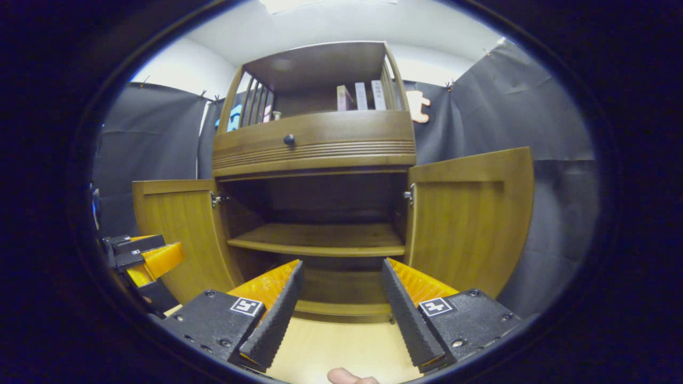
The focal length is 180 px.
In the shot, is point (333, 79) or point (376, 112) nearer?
point (376, 112)

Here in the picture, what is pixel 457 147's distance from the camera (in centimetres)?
87.7

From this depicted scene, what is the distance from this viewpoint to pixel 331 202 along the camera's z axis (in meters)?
0.70

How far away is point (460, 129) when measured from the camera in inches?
33.72

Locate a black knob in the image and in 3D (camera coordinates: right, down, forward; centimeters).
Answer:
[289,140], at (-11.8, -14.1, 35.0)

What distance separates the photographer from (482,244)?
138mm

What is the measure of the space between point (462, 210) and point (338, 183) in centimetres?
54.3

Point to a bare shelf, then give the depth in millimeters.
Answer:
(320, 240), 463 millimeters

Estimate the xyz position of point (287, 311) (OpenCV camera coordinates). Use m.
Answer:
(-0.034, 0.082, 0.079)

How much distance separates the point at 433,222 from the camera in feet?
0.85

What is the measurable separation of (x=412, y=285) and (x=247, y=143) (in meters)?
0.47

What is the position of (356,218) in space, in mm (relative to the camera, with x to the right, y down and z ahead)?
(56, 106, 685)

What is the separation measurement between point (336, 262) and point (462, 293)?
2.529 feet

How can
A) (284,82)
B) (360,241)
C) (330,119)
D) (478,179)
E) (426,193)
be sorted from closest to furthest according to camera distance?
(478,179) → (426,193) → (330,119) → (360,241) → (284,82)

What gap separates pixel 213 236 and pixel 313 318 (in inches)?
19.47

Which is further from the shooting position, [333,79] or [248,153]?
[333,79]

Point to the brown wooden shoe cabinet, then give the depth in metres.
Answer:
(315, 144), 0.355 metres

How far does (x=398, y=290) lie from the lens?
3.52 inches

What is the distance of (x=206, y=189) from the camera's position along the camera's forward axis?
36.7 centimetres

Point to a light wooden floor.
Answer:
(341, 346)

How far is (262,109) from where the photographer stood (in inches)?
25.88
